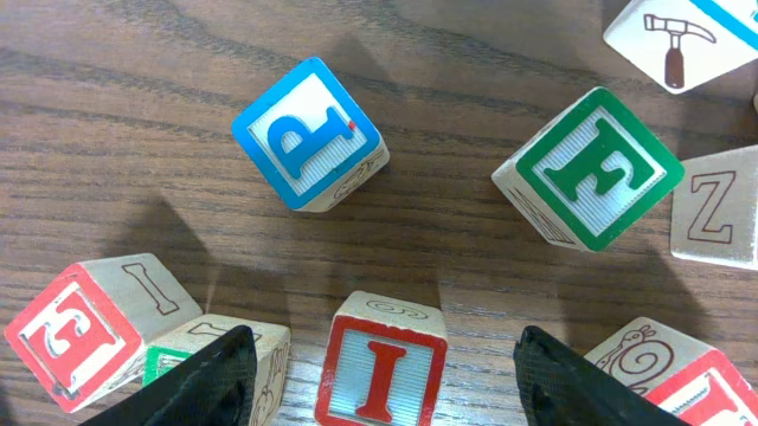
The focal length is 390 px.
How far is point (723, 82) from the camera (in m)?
0.12
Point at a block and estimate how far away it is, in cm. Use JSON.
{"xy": [309, 137], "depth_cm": 9.7}
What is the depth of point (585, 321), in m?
0.12
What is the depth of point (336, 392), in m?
0.10
